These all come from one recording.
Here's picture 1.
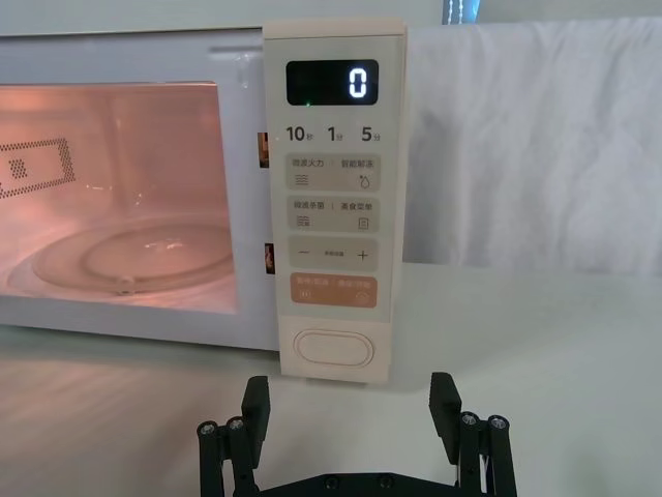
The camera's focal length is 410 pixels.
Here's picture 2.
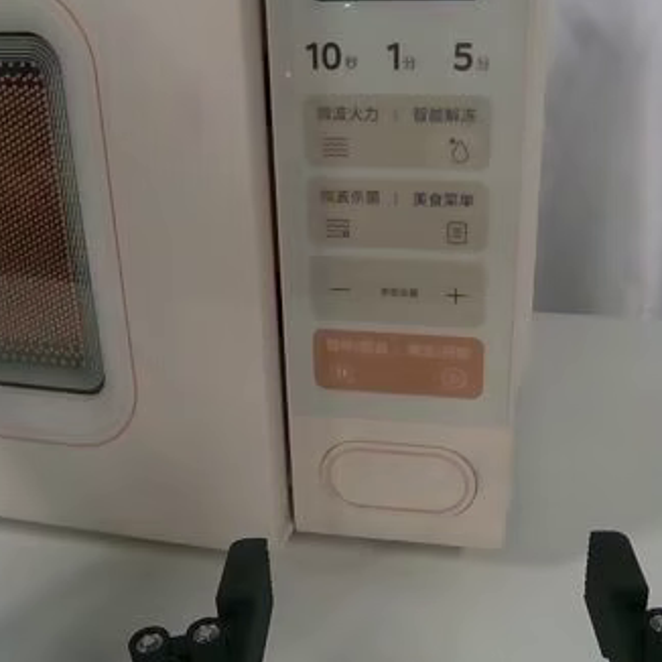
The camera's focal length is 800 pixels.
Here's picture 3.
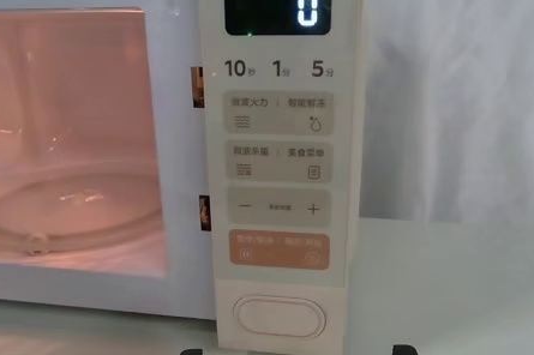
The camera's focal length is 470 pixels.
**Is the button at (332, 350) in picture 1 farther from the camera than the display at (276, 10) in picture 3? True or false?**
true

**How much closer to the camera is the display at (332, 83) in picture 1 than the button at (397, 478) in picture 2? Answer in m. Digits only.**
0.06

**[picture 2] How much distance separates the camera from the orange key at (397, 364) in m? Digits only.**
0.27

